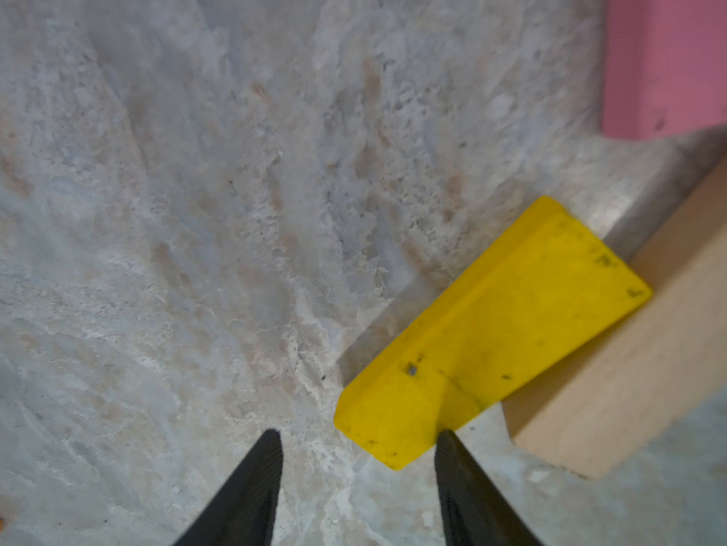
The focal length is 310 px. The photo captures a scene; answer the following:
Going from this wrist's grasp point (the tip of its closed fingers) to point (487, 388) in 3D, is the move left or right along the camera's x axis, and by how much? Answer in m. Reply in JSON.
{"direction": "right", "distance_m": 0.037}

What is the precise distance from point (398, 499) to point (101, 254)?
16.0 centimetres

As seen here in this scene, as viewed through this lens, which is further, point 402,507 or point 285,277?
point 402,507

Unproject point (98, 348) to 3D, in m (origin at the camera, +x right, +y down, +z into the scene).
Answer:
(-0.123, 0.033, 0.141)

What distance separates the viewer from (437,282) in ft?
0.321

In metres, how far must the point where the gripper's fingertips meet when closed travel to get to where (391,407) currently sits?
0.014

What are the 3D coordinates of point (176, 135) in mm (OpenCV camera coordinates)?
(-58, -40, 95)

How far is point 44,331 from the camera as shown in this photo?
0.470 feet

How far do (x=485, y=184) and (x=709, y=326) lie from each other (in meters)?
0.062

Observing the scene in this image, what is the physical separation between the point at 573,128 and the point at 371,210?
5.5 cm

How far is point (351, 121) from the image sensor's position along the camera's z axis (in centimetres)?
8.4

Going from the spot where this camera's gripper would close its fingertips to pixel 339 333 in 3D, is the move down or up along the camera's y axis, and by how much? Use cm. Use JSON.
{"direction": "up", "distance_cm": 3.0}

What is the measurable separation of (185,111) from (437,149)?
7.6cm

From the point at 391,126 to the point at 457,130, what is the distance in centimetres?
1.7

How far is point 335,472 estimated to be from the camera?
14.2cm

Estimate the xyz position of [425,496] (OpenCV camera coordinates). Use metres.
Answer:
(0.028, 0.093, 0.137)

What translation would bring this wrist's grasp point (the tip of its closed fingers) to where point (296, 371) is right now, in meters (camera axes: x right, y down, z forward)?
(-0.027, -0.013, 0.028)

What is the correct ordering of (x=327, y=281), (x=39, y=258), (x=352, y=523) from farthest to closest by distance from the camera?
(x=352, y=523) > (x=39, y=258) > (x=327, y=281)

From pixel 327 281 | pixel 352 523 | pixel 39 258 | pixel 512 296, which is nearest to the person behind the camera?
pixel 512 296

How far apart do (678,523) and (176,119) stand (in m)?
0.220

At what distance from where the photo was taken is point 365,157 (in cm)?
8.7

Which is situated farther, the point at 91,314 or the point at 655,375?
the point at 91,314

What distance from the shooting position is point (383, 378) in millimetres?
97

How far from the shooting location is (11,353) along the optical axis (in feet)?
0.506

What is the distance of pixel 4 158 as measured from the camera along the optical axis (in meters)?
0.110

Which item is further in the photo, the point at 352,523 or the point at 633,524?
the point at 352,523

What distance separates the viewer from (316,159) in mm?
90
